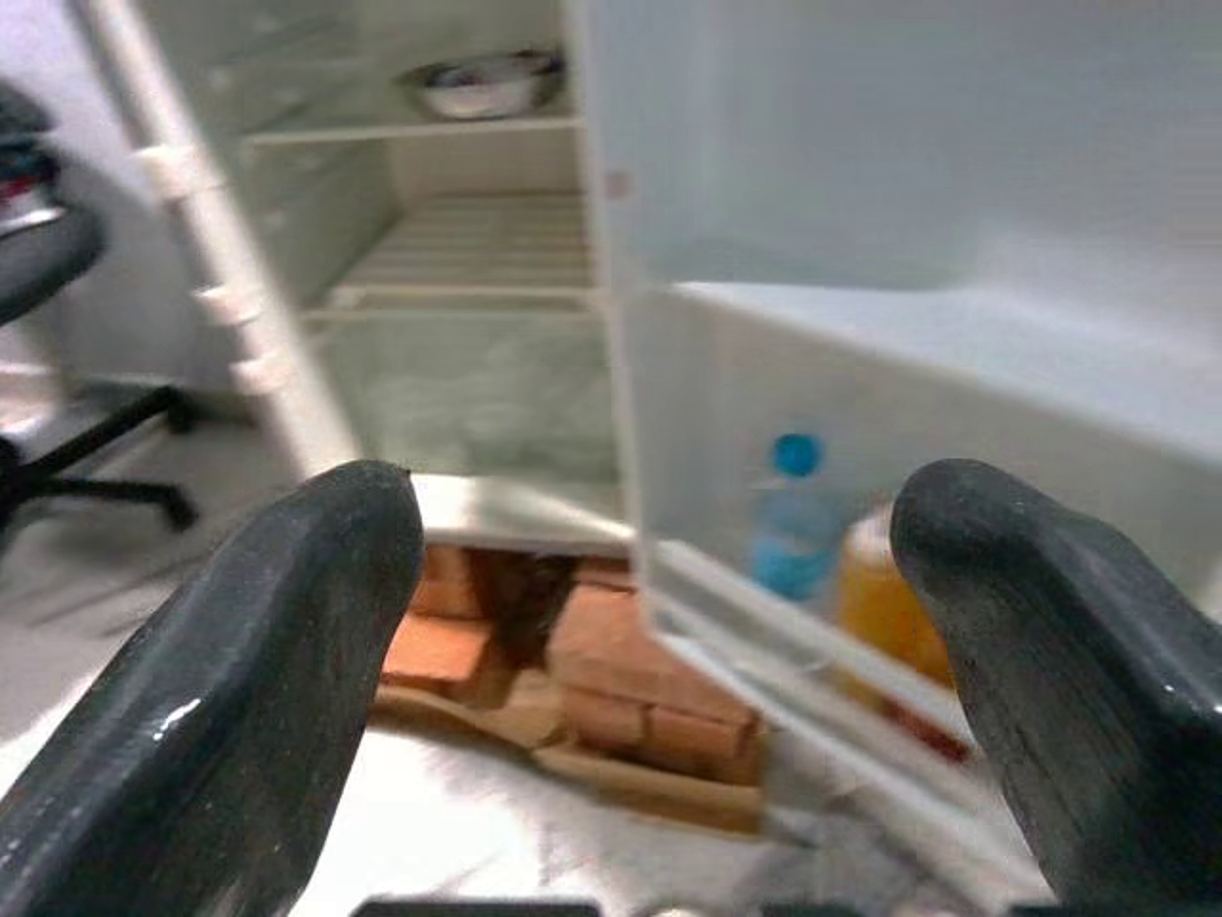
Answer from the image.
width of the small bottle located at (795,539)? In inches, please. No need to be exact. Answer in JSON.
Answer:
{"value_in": 2}
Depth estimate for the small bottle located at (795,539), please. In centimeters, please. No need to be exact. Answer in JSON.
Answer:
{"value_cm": 53}
